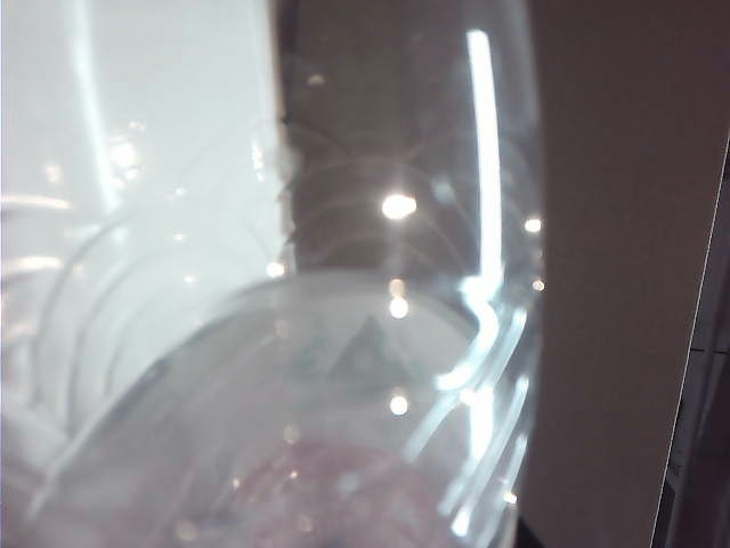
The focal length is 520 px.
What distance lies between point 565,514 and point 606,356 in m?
0.129

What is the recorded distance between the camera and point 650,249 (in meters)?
0.371

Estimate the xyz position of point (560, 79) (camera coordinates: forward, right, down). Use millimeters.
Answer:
(372, 135, -138)

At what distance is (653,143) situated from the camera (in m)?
0.363

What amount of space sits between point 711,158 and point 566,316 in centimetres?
14.5

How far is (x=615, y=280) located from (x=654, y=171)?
0.080 meters

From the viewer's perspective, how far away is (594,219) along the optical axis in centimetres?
37.7

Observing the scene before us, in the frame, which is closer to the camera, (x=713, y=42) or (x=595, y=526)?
(x=713, y=42)

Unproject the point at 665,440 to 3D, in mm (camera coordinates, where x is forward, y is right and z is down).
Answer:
(385, 217, 124)

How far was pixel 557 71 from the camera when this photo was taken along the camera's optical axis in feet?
1.219

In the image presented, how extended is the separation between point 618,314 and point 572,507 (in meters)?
0.155

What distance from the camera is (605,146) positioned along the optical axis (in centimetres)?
37.1

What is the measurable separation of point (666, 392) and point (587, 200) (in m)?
0.151

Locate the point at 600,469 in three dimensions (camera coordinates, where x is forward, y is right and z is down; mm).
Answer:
(396, 174, 150)

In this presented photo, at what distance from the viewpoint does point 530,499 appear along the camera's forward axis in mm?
409

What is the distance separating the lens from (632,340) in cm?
38.1

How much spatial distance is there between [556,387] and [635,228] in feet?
0.427

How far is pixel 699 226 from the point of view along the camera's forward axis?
0.363 metres

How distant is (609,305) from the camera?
381mm
